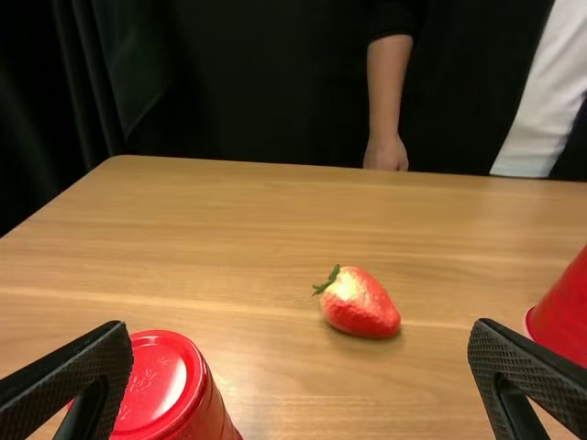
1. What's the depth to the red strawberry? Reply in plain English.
Approximately 12.3 in.
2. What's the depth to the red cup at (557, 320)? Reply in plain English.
Approximately 12.2 in.
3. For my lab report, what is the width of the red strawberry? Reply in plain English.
Approximately 2.9 in.
